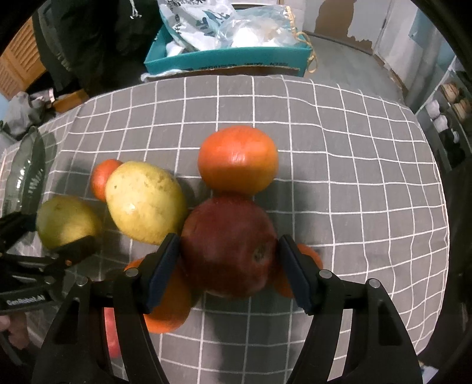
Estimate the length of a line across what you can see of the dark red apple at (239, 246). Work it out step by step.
True size ≈ 5.5 cm
Edges: (181, 239), (275, 251)
Size in pixels = √((275 - 181)² + (251 - 239)²) = 95 px
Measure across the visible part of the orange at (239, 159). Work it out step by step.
True size ≈ 6.1 cm
Edges: (198, 154), (278, 165)
Size in pixels = √((278 - 198)² + (165 - 154)²) = 81 px
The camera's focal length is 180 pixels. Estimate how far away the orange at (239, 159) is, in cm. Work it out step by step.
Depth = focal length · true size / size in pixels = 180 · 6.1 / 81 = 13.6 cm
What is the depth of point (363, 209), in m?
0.156
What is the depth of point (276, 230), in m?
0.163
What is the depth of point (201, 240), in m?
0.094
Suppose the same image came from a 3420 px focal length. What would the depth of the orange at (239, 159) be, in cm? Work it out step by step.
Depth = focal length · true size / size in pixels = 3420 · 6.1 / 81 = 257.6 cm
